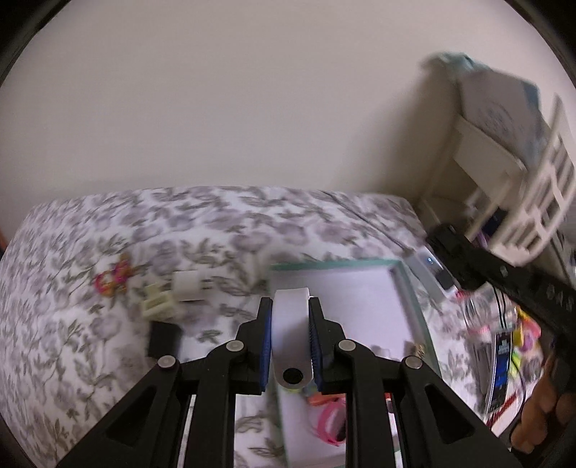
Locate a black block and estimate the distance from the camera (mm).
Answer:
(164, 338), 229 mm

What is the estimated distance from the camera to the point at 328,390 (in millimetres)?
66

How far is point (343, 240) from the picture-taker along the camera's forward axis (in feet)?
1.32

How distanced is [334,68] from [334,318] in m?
0.44

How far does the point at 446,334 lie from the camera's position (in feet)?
0.96

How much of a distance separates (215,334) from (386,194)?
0.53m

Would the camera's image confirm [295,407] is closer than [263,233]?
Yes

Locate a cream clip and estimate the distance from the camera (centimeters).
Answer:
(158, 306), 25.2 centimeters

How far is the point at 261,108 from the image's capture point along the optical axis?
14.56 inches

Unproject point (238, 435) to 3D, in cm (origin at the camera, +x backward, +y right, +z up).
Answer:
(-18.8, -5.7, -22.3)

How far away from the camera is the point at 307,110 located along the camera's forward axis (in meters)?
0.38

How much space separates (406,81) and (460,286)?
0.44 m

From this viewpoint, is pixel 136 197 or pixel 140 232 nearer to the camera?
pixel 140 232

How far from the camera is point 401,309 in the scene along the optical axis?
319 millimetres

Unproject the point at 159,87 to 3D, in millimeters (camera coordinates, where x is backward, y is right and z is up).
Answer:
(-295, -252, 315)

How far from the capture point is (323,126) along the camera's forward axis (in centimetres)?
40.8

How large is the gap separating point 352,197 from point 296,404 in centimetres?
43.5

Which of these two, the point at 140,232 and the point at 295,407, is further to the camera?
the point at 140,232

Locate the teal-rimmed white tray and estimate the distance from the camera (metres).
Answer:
(413, 306), 0.307 metres

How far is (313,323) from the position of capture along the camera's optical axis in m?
0.10

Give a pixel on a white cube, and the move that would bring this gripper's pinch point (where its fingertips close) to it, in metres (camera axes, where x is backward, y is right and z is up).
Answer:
[187,286], offset (-0.153, -0.138, -0.019)
